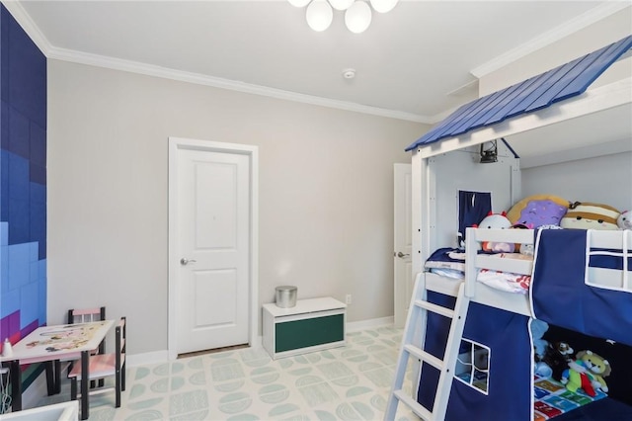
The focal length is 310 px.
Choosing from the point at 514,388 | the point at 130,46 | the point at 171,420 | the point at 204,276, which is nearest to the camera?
the point at 514,388

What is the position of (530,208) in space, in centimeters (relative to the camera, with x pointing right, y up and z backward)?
(167, 2, -244)

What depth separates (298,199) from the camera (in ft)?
11.0

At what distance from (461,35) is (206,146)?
7.52 feet

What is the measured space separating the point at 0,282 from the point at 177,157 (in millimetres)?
1489

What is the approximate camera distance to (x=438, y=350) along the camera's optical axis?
78.5 inches

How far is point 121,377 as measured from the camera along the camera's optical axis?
235 cm

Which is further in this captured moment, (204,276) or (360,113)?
(360,113)

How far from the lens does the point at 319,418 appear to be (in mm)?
2018

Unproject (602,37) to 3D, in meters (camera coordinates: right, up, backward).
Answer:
(1.85, 1.12, -2.03)

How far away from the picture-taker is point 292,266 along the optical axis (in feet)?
10.9

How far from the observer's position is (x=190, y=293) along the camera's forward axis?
3.00 meters

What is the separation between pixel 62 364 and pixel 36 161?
1.58 metres

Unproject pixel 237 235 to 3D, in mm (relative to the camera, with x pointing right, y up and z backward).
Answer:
(-793, -254, -3170)

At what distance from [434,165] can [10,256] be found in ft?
9.39

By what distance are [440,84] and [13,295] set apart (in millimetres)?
3771

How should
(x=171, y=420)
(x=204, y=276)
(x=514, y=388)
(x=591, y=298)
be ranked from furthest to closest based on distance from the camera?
1. (x=204, y=276)
2. (x=171, y=420)
3. (x=514, y=388)
4. (x=591, y=298)

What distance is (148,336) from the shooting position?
109 inches

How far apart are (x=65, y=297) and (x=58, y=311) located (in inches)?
4.4

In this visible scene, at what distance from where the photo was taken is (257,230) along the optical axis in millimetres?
3158

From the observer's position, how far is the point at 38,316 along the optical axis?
2.31 m
